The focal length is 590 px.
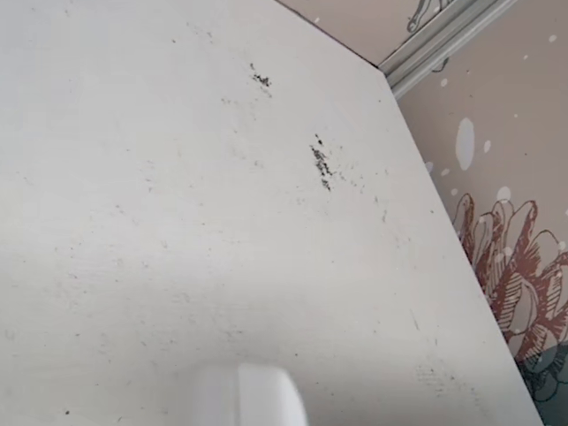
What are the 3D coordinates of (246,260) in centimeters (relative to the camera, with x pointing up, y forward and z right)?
(-3.2, 40.6, -2.8)

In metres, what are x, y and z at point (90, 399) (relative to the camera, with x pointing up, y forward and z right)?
(-0.079, 0.254, -0.089)

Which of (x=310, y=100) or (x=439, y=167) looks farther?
(x=439, y=167)

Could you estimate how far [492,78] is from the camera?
0.86 m

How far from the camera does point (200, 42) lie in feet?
1.70

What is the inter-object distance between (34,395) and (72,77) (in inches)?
7.85

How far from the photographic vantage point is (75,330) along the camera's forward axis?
0.880ft

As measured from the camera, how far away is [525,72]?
2.739ft

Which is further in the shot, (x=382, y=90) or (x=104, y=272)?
(x=382, y=90)

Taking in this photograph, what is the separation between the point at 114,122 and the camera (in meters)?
0.37

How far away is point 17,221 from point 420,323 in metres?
0.40

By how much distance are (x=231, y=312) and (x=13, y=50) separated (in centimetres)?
18.8

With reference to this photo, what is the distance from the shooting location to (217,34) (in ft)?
1.81

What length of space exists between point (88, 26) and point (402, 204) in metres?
0.40

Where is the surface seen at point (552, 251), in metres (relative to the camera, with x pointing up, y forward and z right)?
(-0.050, 0.773, 0.322)

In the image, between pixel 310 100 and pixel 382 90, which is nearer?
pixel 310 100

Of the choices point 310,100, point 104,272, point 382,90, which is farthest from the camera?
point 382,90

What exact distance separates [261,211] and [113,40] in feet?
0.50

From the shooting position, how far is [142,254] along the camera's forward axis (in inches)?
13.02

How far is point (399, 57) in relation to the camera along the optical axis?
0.92 metres

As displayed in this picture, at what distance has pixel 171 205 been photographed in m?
0.38

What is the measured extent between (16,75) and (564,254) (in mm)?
662

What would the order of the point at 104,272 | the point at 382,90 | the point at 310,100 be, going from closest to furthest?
the point at 104,272 < the point at 310,100 < the point at 382,90
